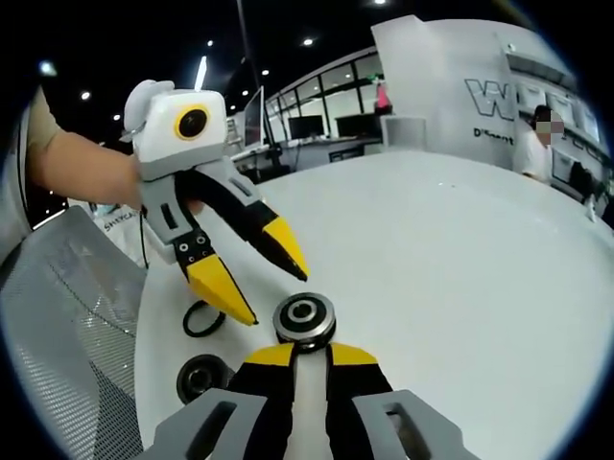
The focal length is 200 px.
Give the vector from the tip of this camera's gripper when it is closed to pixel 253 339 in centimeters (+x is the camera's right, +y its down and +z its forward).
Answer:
(-4.6, 1.0, 1.0)

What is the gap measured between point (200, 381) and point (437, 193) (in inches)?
17.32

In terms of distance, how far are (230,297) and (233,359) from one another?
0.06 m

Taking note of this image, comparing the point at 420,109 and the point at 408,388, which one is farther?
the point at 420,109

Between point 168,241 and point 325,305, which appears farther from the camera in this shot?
point 325,305

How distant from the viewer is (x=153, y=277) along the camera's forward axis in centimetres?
23.6

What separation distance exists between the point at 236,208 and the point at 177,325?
126mm

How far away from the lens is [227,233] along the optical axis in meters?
0.32

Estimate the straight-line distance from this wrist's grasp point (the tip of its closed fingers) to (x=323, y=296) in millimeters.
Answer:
28

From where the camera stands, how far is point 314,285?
0.590 ft

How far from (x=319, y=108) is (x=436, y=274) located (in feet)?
13.54

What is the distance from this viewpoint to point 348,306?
15.1 cm

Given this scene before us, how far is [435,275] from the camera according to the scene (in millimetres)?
159

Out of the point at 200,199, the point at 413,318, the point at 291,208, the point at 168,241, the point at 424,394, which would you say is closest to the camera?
the point at 424,394

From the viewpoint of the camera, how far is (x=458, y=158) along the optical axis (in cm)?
69.3

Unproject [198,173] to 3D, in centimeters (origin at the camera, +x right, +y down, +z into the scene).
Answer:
(-9.0, -5.6, 13.9)

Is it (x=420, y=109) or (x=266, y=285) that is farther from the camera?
(x=420, y=109)

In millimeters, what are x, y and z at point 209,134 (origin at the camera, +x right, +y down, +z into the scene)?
(-74, -81, 122)

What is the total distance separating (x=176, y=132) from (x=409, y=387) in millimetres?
217

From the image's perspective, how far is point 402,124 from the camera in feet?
4.43

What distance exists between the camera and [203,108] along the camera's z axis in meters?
0.10

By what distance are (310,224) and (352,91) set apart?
11.790 ft

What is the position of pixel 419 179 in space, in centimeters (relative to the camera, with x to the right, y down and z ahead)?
(26.5, -15.4, 42.1)

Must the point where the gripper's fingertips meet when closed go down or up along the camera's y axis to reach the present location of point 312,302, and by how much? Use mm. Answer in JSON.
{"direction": "up", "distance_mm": 22}

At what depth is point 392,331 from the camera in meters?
0.12

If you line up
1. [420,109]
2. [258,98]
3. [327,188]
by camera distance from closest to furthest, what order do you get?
[327,188]
[258,98]
[420,109]

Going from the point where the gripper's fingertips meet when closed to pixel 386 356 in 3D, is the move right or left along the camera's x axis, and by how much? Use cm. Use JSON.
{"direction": "right", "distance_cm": 4.4}
